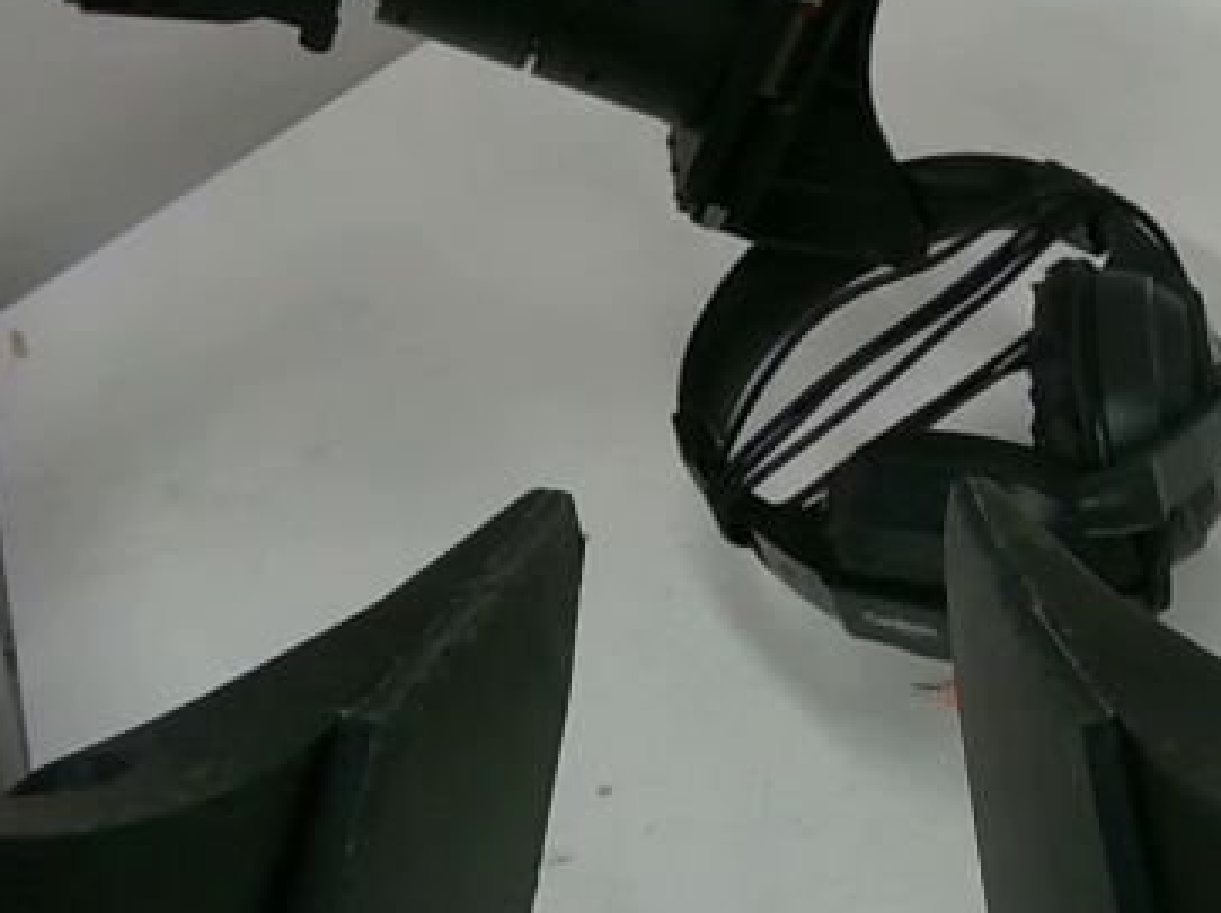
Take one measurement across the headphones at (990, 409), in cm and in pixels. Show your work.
True size ≈ 14.8 cm
Endpoints: (750, 546), (1195, 294)
Size in the image = √((1195 − 750)² + (546 − 294)²) = 511 px
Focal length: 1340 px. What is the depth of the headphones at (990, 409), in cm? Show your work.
Distance from the camera = focal length × true size ÷ size in the image = 1340 × 14.8 ÷ 511 = 38.8 cm
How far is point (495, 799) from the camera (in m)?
0.108
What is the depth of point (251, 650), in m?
0.563
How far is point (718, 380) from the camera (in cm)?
43.3
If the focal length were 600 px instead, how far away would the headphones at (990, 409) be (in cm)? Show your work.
Distance from the camera = focal length × true size ÷ size in the image = 600 × 14.8 ÷ 511 = 17.4 cm
